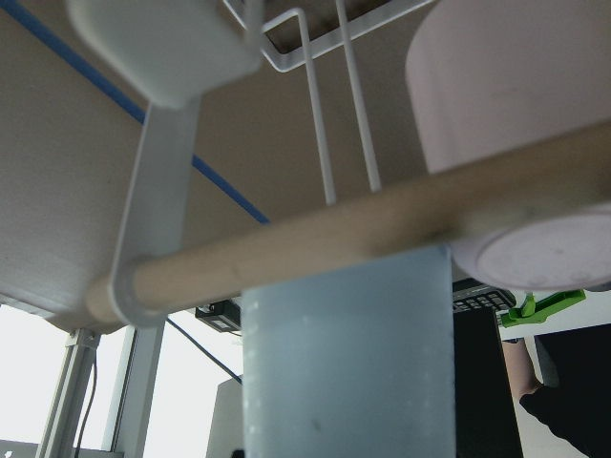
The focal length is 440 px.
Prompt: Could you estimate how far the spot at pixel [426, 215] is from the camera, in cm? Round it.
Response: 8 centimetres

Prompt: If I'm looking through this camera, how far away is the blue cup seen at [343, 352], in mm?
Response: 99 millimetres

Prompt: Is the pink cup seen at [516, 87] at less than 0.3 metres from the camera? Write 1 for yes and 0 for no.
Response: 1

